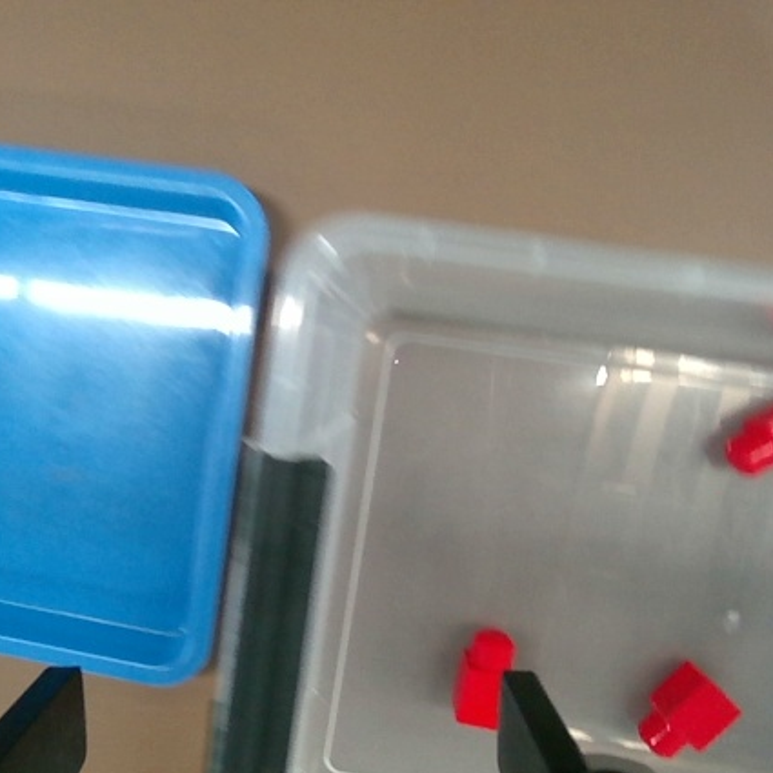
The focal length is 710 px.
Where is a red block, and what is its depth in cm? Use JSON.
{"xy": [482, 677], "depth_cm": 43.7}
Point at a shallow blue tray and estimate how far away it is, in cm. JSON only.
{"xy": [55, 473], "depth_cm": 48.7}
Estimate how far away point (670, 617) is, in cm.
45.6
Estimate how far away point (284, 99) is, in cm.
44.4
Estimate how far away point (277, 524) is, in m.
0.30
